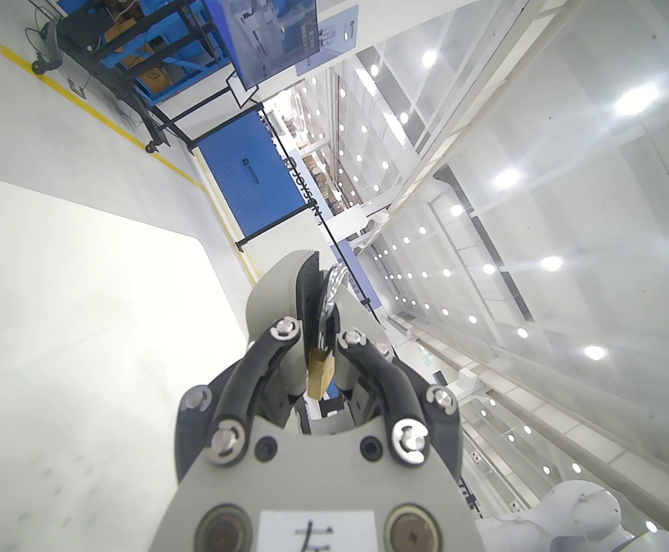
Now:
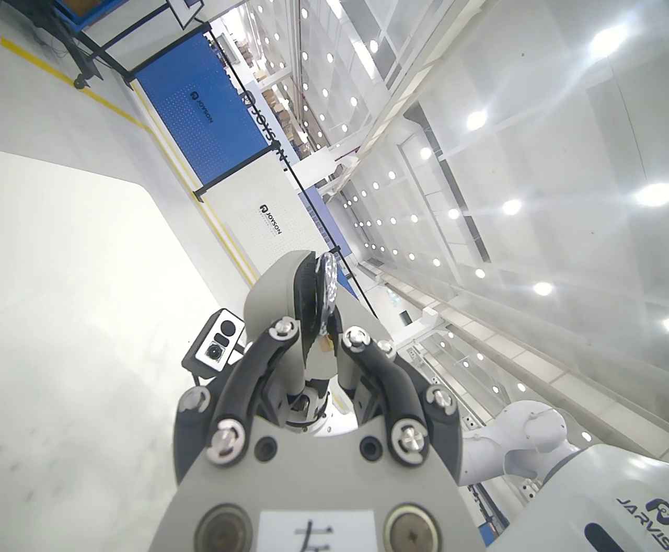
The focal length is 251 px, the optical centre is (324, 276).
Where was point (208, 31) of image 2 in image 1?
[260, 109]
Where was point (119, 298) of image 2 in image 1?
[168, 339]
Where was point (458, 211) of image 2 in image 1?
[493, 266]
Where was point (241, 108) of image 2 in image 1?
[284, 171]
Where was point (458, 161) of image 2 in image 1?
[491, 218]
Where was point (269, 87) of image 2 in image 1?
[309, 153]
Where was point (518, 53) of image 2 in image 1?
[545, 117]
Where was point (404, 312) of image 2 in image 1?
[438, 373]
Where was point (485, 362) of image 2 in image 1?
[533, 436]
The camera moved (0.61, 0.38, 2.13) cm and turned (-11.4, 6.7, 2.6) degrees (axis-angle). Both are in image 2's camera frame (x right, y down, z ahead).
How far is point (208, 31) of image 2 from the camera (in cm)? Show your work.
Match in image 1: (260, 109)
Lens distortion: too large to triangulate
Depth by eye ≈ 238.9 cm
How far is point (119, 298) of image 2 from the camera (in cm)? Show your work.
Match in image 1: (168, 339)
Lens distortion: too large to triangulate
Depth by eye ≈ 33.7 cm
